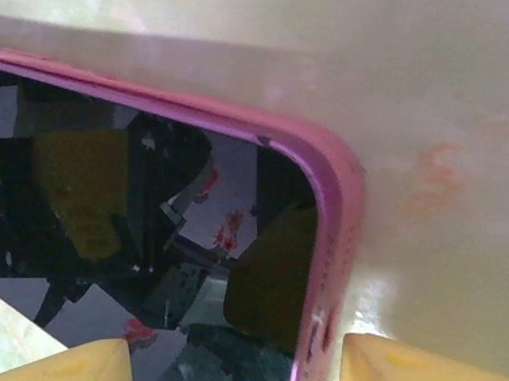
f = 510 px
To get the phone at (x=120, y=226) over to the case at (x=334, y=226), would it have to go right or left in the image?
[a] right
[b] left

[a] right

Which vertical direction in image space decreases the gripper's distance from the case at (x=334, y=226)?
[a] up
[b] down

[a] up

